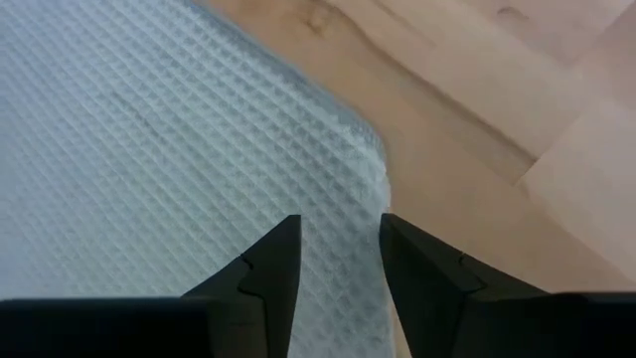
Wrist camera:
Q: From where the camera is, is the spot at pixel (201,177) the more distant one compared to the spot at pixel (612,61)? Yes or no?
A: Yes.
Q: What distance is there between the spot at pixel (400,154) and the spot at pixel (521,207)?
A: 48 mm.
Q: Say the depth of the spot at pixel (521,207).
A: 118 mm.
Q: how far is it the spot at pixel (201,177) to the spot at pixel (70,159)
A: 88 mm.
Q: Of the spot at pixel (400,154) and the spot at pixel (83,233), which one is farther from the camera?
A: The spot at pixel (83,233).
